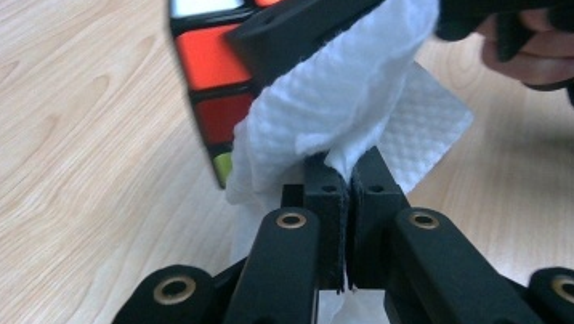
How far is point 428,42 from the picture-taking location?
0.271m

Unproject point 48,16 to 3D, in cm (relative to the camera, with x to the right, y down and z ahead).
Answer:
(-18.8, -11.5, 28.0)

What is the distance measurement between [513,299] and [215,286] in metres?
0.047

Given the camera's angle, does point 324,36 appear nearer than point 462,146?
Yes

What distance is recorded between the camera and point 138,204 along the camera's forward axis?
18.9 centimetres

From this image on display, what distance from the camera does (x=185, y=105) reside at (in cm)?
22.9

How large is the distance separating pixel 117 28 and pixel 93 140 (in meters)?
0.111

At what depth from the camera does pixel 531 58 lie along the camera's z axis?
128 mm

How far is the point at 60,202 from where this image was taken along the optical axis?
18.9 cm

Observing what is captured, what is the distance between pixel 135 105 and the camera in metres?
0.229

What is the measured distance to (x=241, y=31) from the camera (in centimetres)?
7.3

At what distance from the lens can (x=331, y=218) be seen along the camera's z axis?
0.077m

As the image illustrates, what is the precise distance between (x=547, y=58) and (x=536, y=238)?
10.2cm

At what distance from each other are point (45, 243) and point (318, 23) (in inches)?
7.00

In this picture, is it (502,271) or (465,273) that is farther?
(502,271)

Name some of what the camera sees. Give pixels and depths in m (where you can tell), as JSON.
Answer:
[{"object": "white wet wipe", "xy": [342, 106]}, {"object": "cube", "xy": [209, 58], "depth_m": 0.079}]

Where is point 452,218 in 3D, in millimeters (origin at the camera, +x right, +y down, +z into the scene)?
(91, 31, 186)

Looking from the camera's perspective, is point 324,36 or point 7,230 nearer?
point 324,36
